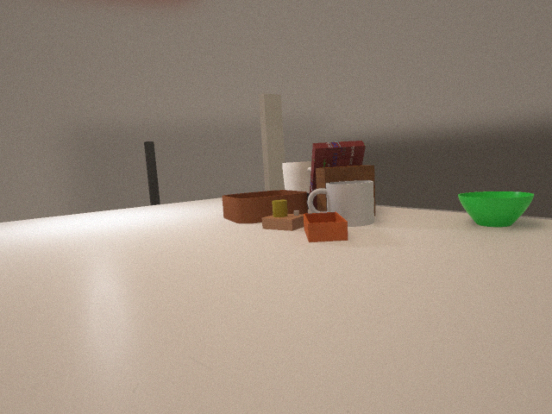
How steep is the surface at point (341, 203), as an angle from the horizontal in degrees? About 90 deg
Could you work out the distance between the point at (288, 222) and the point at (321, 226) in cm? About 11.3 centimetres
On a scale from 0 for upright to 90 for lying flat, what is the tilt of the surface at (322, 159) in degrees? About 30 deg
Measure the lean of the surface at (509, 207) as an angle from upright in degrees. About 26 deg
